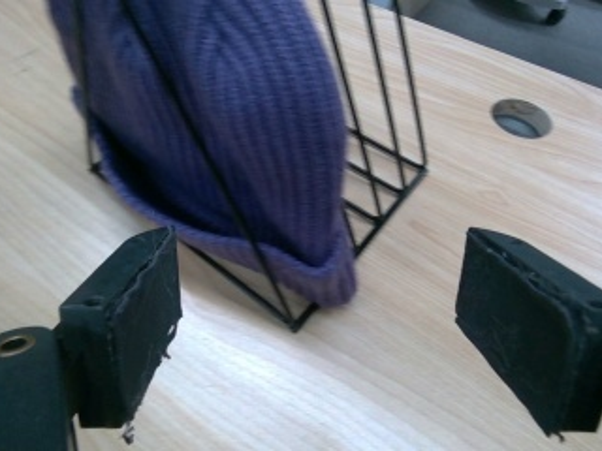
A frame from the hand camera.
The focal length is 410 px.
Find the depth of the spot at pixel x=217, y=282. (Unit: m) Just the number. 0.248
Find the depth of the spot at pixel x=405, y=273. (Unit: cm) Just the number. 25.9
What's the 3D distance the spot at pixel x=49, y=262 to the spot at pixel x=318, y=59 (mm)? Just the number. 212
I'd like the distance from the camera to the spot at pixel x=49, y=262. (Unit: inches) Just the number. 9.8
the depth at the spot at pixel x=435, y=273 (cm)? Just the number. 26.0
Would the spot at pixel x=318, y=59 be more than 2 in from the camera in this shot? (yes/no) Yes
